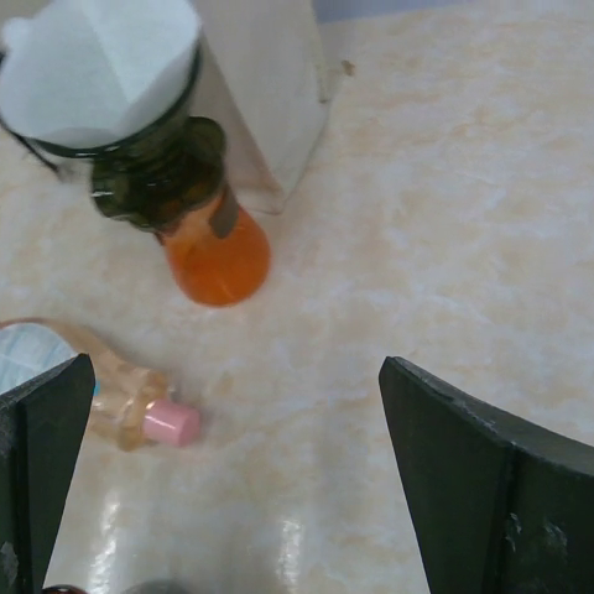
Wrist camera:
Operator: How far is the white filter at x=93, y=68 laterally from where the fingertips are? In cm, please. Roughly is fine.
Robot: Left 7 centimetres.
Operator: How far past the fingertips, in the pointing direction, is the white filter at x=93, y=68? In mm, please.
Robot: ~161 millimetres.
